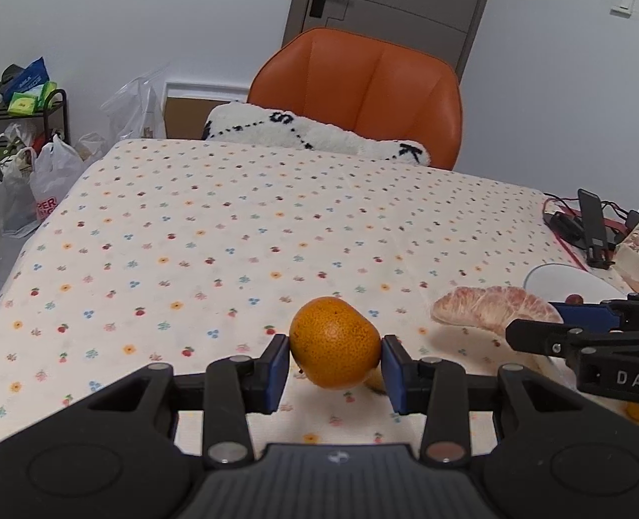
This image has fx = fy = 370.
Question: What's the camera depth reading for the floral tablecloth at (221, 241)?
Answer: 304 mm

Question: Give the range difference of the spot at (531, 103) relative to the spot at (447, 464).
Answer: 1118 mm

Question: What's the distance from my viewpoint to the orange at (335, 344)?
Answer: 141 mm

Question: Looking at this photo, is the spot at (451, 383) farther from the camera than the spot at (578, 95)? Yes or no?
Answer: No

